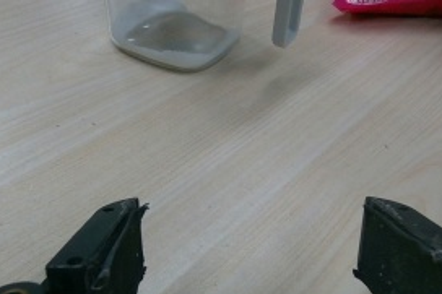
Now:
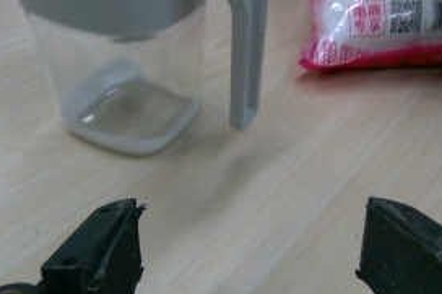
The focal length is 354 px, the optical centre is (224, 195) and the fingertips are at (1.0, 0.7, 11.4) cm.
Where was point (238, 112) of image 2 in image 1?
[280, 30]
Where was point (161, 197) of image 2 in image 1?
[205, 105]
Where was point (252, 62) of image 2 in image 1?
out of view
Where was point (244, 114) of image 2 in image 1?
[286, 33]
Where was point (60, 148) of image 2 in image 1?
[111, 61]
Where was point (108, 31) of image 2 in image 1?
out of view
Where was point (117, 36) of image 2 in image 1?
out of view
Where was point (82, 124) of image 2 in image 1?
[129, 41]
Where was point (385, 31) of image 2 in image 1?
out of view
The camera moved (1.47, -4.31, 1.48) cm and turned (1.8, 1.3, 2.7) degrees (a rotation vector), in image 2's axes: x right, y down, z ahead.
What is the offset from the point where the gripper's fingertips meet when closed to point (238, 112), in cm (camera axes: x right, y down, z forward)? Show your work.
In image 1: (280, 30)
Lens distortion: small
With the camera's turn undone = (280, 30) rotated by (-1.8, -1.3, -2.7) degrees = (264, 42)
Disparity in y = 42 - 112 = -70 px
Pixels from centre = 42 - 195 = -153 px
Depth = (focal length · move down - pixels from centre · move ahead) / disparity = (354 · (-4.31) - (-153) · 1.48) / (-70) = (-1525.74 - (-226.44)) / (-70) = -1299.3 / (-70) = 18.6 cm
Right of the camera = (x - centre x) · depth / focal length = (238 - 224) · 18.6 / 354 = 0.7 cm
Down from the camera = (y - centre y) · depth / focal length = (112 - 195) · 18.6 / 354 = -4.4 cm
Offset = (right, down, depth) - fingertips = (0.7, -4.4, 18.6) - (1.0, 0.7, 11.4) = (-0.3, -5.1, 7.2) cm
Between the fingers? no
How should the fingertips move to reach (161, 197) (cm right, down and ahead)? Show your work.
In image 1: (205, 105)
Lens distortion: small
With the camera's turn undone = (205, 105) rotated by (-1.8, -1.3, -2.7) degrees = (193, 118)
Disparity in y = 118 - 197 = -79 px
Pixels from centre = 118 - 195 = -77 px
Depth = (focal length · move down - pixels from centre · move ahead) / disparity = (354 · (-4.31) - (-77) · 1.48) / (-79) = (-1525.74 - (-113.96)) / (-79) = -1411.78 / (-79) = 17.9 cm
Right of the camera = (x - centre x) · depth / focal length = (161 - 224) · 17.9 / 354 = -3.2 cm
Down from the camera = (y - centre y) · depth / focal length = (197 - 195) · 17.9 / 354 = 0.1 cm
Offset = (right, down, depth) - fingertips = (-3.2, 0.1, 17.9) - (1.0, 0.7, 11.4) = (-4.2, -0.6, 6.5) cm
Between the fingers? no
